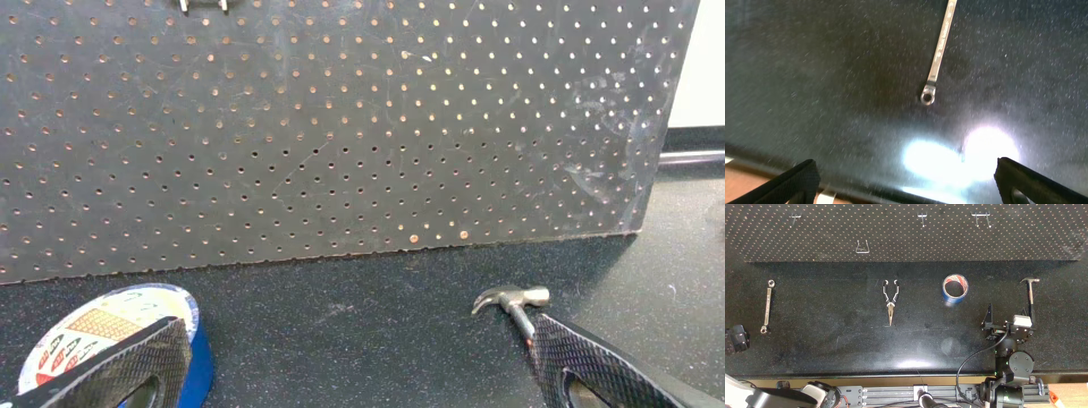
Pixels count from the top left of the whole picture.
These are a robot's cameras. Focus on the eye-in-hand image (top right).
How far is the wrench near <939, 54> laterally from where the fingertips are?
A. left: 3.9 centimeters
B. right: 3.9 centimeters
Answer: B. right: 3.9 centimeters
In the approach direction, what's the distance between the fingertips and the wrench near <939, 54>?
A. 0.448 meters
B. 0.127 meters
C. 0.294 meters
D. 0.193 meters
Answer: D. 0.193 meters
